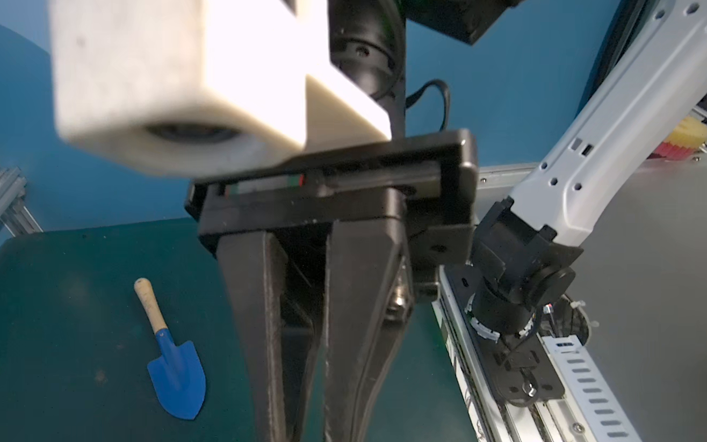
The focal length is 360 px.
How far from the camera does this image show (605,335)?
0.467m

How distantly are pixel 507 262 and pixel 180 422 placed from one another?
37.2 cm

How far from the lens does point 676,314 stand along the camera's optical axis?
49.7 cm

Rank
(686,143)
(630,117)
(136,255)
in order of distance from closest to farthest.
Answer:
(630,117) → (136,255) → (686,143)

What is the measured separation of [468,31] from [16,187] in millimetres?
704

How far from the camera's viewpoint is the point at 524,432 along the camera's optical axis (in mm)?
372

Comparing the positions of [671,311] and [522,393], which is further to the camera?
[671,311]

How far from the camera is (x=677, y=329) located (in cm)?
47.9

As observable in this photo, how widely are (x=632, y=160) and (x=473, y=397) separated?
0.246m

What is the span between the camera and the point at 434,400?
39.2 cm

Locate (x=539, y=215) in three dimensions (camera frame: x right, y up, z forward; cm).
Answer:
(16.0, 0.0, 36.0)

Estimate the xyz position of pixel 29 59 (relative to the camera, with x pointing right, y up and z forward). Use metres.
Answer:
(-0.452, 0.212, 0.474)

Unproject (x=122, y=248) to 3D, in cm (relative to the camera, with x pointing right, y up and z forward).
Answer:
(-38.5, -4.1, 54.6)

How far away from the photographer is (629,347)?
0.456 metres

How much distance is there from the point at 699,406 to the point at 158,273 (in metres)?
0.660

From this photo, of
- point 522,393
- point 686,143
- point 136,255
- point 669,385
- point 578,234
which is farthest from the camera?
point 686,143

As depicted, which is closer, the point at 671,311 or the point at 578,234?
the point at 578,234

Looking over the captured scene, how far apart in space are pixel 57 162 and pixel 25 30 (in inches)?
7.11

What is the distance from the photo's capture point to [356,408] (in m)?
0.106

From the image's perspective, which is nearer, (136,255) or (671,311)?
(671,311)

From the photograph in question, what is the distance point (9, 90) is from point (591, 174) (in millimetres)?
722

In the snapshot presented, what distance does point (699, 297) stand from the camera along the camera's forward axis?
0.518 meters

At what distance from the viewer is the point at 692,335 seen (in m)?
0.474
